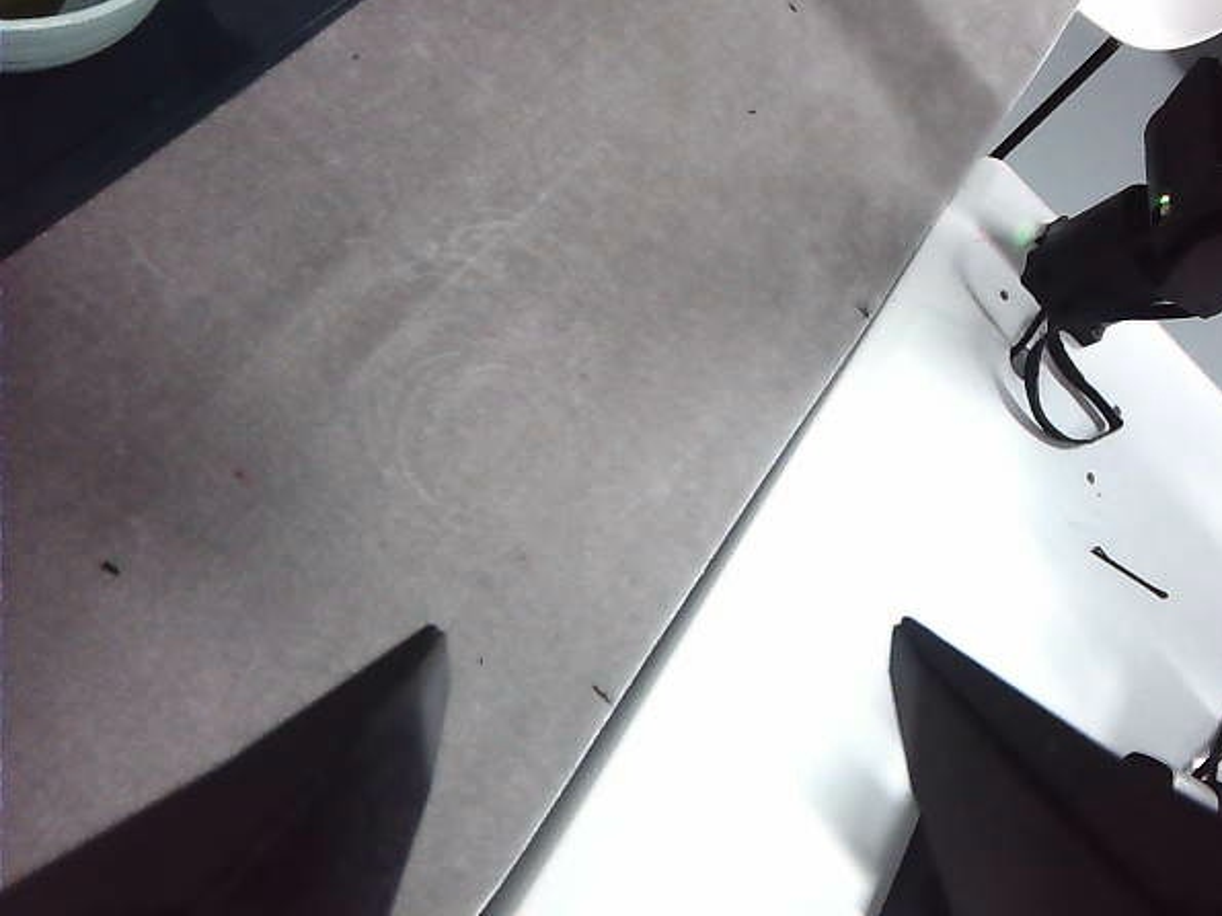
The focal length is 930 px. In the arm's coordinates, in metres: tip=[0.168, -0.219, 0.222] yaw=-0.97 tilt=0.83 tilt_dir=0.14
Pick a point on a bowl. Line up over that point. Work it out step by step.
Bowl: at (70, 42)
Where the gripper would land: (397, 729)
Error right in the picture ≈ -0.118 m
Error up in the picture ≈ 0.179 m
Picture right, in the arm's axes = (cos(yaw), sin(yaw)) = (cos(-0.97), sin(-0.97)) = (0.565, -0.825)
Picture up, in the arm's axes = (-sin(yaw), cos(yaw)) = (0.825, 0.565)
Move = error right × picture right + error up × picture up = -0.118 × (0.565, -0.825) + 0.179 × (0.825, 0.565) = (0.081, 0.198) m
Goal = tip + move = (0.168, -0.219) + (0.081, 0.198) = (0.249, -0.021) m
Distance to move = √(0.081² + 0.198²) = 0.214 m
Already lined up (within 0.02 m)? 0.214 ≥ 0.02, so no
